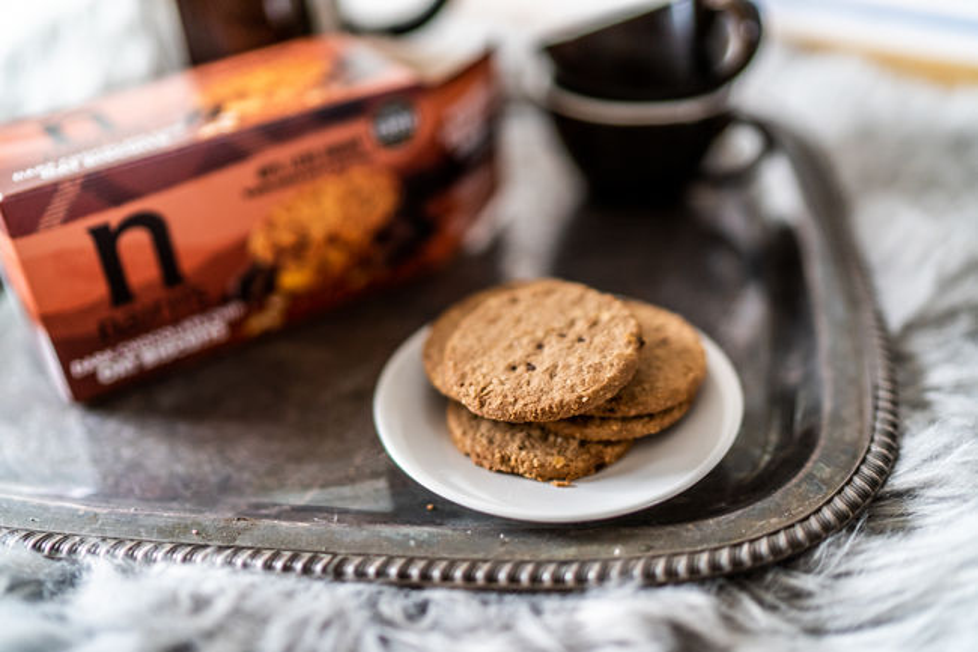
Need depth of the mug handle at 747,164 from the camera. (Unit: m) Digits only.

0.579

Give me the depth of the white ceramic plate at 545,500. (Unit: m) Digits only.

0.412

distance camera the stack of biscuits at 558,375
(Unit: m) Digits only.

0.417

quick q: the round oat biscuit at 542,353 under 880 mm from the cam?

Yes.

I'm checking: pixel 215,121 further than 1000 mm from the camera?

No.

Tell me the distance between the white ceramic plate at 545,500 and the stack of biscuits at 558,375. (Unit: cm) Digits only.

4.0

